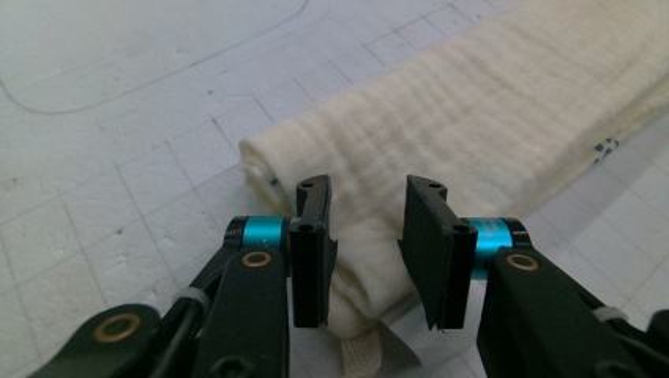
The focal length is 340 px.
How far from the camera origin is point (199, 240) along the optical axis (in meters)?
0.115

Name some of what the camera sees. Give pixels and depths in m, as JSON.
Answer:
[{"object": "cloth", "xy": [475, 118], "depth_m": 0.130}]

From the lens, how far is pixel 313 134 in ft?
0.357

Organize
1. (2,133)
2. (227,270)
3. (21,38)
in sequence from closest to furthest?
(227,270) < (2,133) < (21,38)

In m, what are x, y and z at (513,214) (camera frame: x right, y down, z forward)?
(0.059, 0.009, 0.113)

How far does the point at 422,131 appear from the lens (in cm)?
12.2

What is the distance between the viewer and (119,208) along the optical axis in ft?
0.389

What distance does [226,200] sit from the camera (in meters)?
0.123

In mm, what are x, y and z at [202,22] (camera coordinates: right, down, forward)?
(-63, -80, 163)

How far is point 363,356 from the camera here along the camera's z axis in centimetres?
9.5

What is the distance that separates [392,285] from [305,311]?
28mm

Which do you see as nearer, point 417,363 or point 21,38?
point 417,363

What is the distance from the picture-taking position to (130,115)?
136 mm

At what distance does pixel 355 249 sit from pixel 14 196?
0.394 ft

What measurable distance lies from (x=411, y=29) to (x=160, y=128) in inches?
4.97

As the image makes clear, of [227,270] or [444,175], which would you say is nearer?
[227,270]

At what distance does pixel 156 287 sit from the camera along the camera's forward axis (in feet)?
0.353

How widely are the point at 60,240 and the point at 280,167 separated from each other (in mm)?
79
